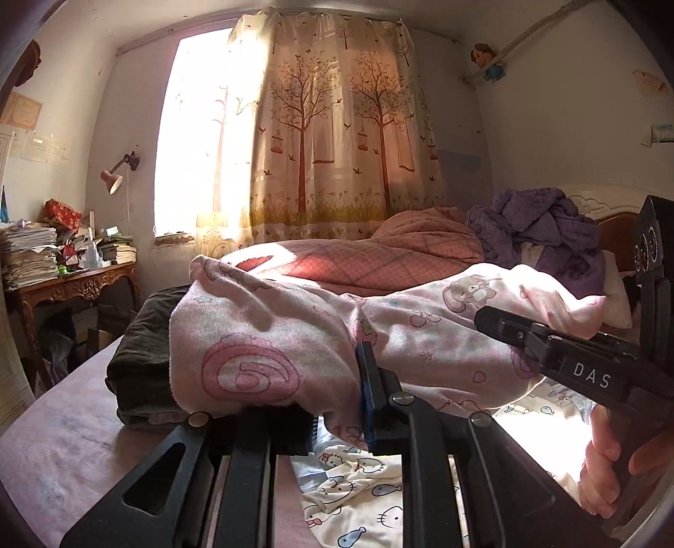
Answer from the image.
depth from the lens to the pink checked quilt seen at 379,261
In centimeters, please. 57.5 cm
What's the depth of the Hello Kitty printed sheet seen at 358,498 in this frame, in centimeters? 19.3 cm
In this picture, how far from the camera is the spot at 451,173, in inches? 58.9 in
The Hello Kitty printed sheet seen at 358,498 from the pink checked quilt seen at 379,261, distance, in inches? 18.5 in
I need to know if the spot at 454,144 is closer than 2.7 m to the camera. Yes
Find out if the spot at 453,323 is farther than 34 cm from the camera No
